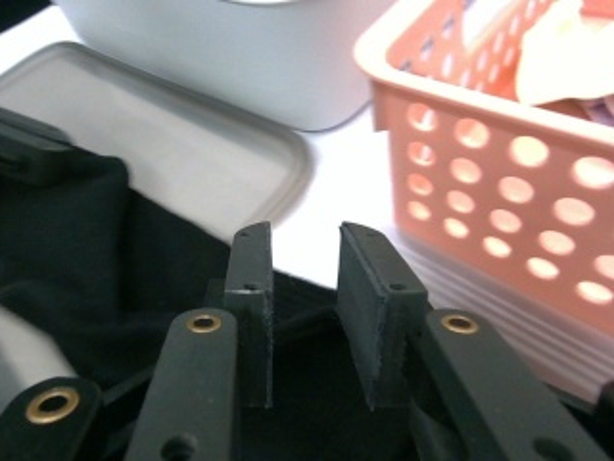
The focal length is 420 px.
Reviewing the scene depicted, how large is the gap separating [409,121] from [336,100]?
0.094 meters

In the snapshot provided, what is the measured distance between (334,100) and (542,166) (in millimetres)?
125

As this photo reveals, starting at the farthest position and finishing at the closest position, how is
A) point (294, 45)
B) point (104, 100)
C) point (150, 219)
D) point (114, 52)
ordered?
point (114, 52) → point (104, 100) → point (150, 219) → point (294, 45)

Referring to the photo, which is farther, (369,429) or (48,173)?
(48,173)

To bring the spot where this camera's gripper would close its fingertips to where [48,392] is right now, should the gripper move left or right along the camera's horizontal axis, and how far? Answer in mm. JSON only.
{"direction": "left", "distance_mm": 35}

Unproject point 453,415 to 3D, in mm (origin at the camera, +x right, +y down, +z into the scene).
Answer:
(20, 25, 59)

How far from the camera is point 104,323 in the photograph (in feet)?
0.561

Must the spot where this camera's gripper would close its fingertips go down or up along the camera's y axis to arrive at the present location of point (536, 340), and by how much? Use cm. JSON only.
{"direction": "down", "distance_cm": 3.0}

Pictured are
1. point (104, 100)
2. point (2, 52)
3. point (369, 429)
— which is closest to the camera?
point (369, 429)

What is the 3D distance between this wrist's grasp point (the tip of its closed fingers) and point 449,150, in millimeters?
57

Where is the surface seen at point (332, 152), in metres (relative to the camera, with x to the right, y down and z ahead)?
(0.013, -0.041, 0.223)

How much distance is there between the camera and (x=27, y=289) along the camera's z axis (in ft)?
0.593

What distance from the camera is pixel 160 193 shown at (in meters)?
0.224

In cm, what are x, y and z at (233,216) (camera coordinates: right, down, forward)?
(-3.7, -0.7, 20.6)

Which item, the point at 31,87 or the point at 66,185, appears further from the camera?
the point at 31,87

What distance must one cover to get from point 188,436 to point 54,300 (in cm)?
16.4

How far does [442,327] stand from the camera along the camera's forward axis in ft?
0.232

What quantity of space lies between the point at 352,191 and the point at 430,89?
0.308 ft

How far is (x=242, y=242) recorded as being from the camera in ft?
0.312

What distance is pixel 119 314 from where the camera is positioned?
0.574 ft

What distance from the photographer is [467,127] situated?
4.68 inches

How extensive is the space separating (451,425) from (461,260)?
11.4cm

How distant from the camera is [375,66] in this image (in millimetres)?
123

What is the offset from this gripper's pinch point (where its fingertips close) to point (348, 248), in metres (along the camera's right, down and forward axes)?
(0.011, -0.004, -0.014)

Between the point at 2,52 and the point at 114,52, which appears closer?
the point at 114,52

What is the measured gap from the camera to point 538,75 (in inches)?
7.76

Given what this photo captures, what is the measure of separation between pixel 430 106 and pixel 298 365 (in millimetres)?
96
